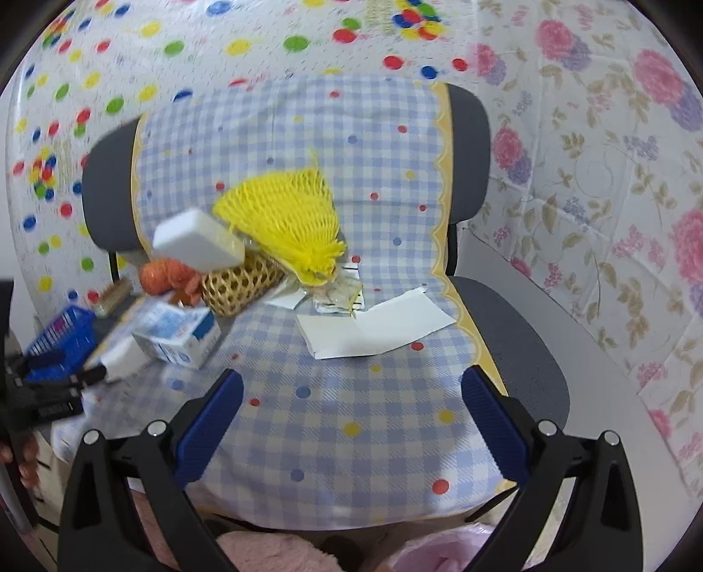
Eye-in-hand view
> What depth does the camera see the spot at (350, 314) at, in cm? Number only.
37.7
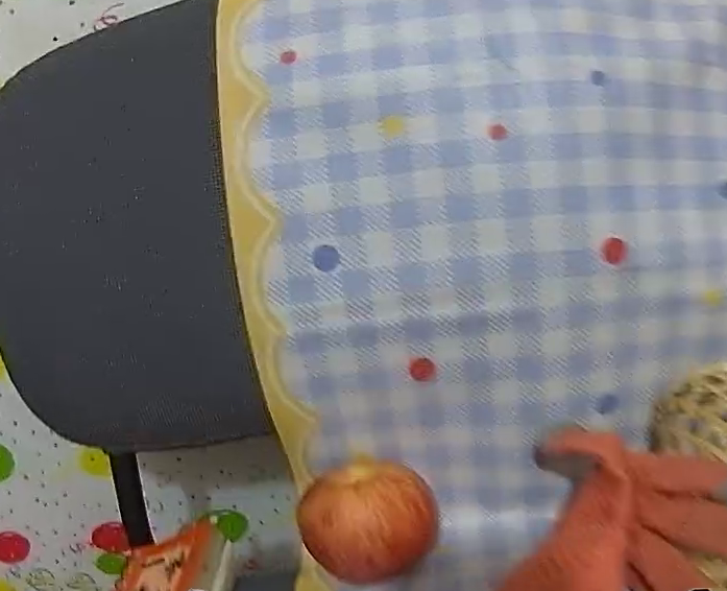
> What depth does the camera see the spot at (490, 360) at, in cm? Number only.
36.5
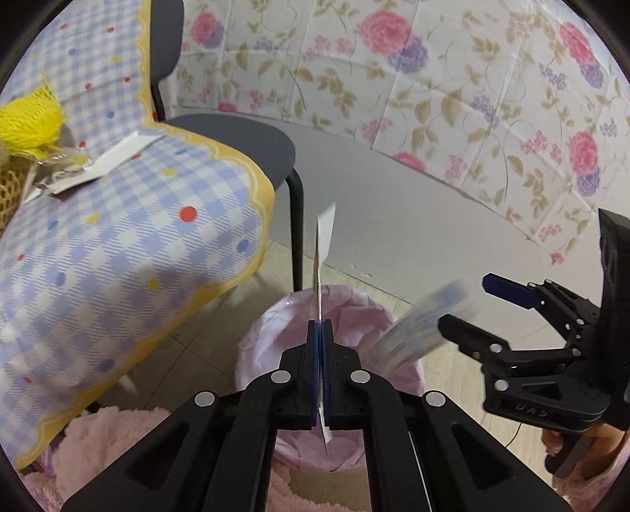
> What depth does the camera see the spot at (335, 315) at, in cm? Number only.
39.4
